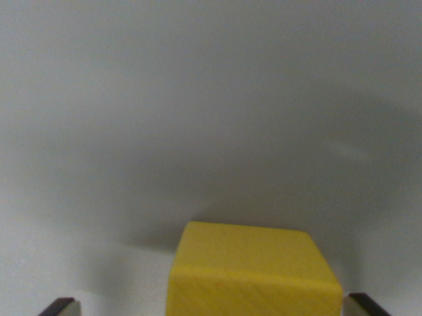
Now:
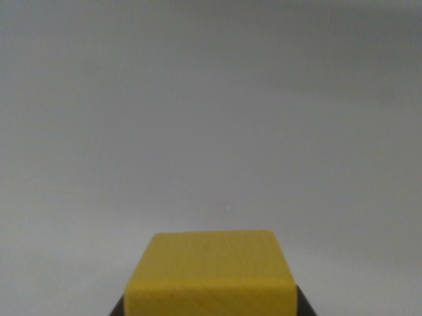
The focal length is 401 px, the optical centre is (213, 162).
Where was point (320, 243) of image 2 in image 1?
out of view
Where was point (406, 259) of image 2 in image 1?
out of view
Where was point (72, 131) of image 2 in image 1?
out of view
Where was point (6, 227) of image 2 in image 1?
out of view
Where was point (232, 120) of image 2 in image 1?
[247, 65]
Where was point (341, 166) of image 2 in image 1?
out of view
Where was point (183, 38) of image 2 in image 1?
out of view
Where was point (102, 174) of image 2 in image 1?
out of view
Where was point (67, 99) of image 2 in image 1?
out of view
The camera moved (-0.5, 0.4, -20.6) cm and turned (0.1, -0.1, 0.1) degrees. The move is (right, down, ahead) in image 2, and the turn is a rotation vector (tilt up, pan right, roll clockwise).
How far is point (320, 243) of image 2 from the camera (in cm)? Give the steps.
Same point in image 1: out of view, so can't triangulate
Estimated depth: about 35.0 cm
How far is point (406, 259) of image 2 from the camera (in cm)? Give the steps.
Same point in image 1: out of view, so can't triangulate
Estimated depth: about 34.9 cm
